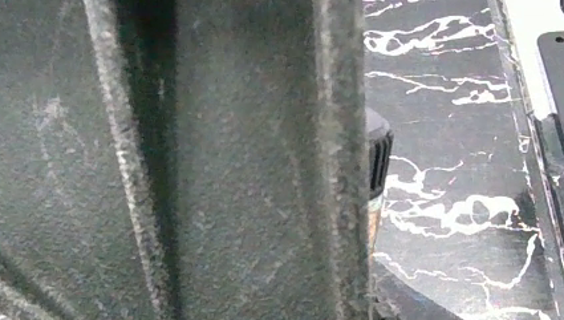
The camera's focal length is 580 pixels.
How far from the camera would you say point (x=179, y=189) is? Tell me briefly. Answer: Point (x=179, y=189) has a depth from the camera of 62 mm.
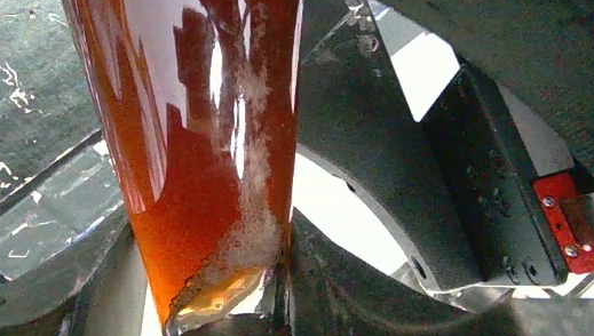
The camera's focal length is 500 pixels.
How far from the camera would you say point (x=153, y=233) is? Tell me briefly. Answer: Point (x=153, y=233) has a depth from the camera of 104 mm.
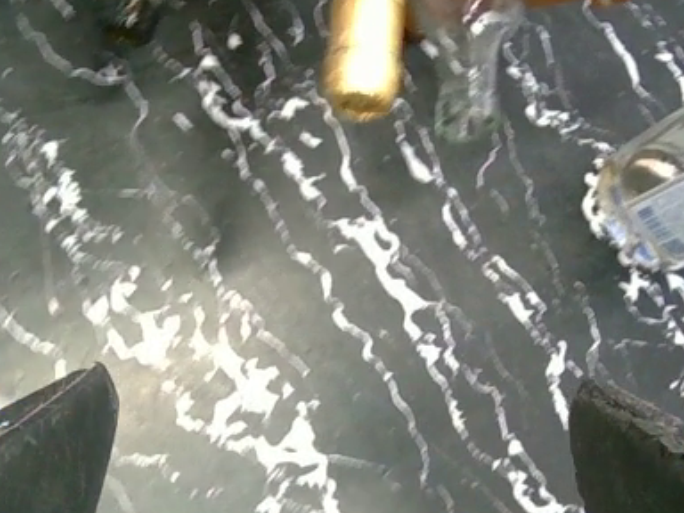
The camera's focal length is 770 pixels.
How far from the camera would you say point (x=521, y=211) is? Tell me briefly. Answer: Point (x=521, y=211) has a depth from the camera of 463 mm.
